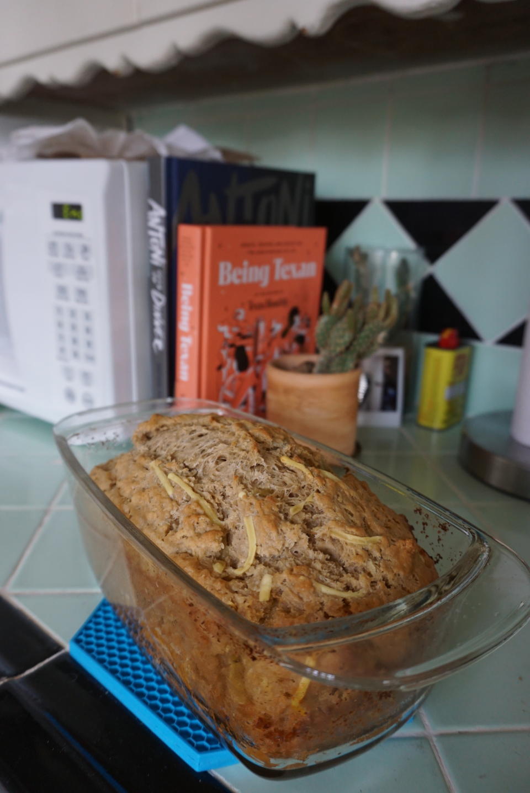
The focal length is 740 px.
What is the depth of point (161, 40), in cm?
64.2
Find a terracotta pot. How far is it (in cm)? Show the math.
Position in the image: (313, 402)
Opposite edges: (266, 370), (356, 431)
Span in pixels = √((356 - 266)² + (431 - 370)²) = 109 px
Physical span ≈ 10.0 cm
Depth = focal length · physical span / span in pixels = 740 · 10.0 / 109 = 67.9 cm
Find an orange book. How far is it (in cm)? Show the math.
Position in the image: (243, 306)
Opposite edges: (206, 398), (276, 227)
Span in pixels = √((276 - 206)² + (398 - 227)²) = 185 px
Physical span ≈ 17.7 cm
Depth = focal length · physical span / span in pixels = 740 · 17.7 / 185 = 70.8 cm
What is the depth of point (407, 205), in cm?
83.1
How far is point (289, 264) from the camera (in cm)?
75.7
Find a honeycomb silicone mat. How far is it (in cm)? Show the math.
Position in the image: (144, 689)
Opposite edges: (84, 624), (216, 767)
Span in pixels = √((216 - 84)² + (767 - 624)²) = 195 px
Physical span ≈ 12.0 cm
Depth = focal length · physical span / span in pixels = 740 · 12.0 / 195 = 45.5 cm
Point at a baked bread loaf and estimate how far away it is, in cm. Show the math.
Position in the image: (263, 573)
Opposite edges: (174, 416), (353, 740)
Span in pixels = √((353 - 174)² + (740 - 416)²) = 370 px
Physical span ≈ 20.9 cm
Depth = focal length · physical span / span in pixels = 740 · 20.9 / 370 = 41.8 cm
